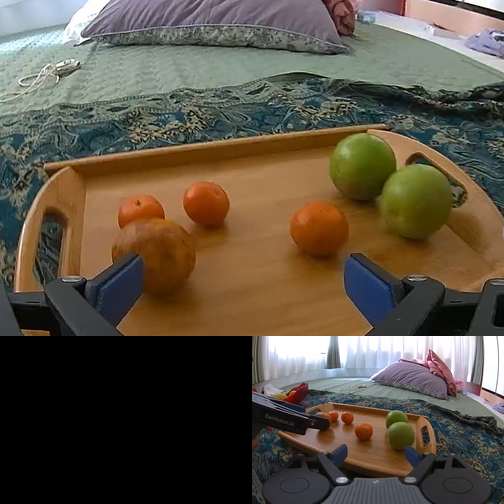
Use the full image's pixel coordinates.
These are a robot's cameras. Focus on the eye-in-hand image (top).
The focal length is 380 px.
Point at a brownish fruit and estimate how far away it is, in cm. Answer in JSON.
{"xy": [155, 255], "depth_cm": 20.1}
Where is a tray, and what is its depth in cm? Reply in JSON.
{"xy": [249, 319], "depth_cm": 21.3}
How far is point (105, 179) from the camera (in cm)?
33.7
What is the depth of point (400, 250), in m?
0.263
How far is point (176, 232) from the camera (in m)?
0.214
